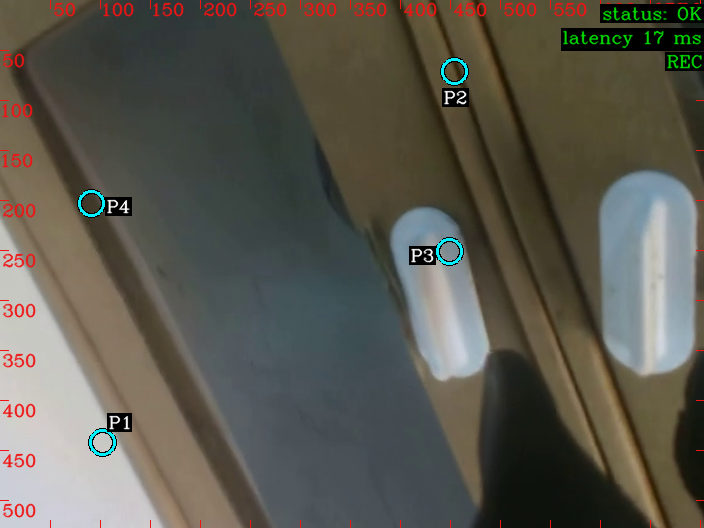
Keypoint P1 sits 8.7 inches from the camera.
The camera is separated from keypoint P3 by 6.1 inches.
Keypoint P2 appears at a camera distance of 5.6 inches.
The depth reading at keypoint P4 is 8.0 inches.
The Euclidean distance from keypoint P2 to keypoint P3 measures 1.5 inches.
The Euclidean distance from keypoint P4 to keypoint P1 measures 3.0 inches.
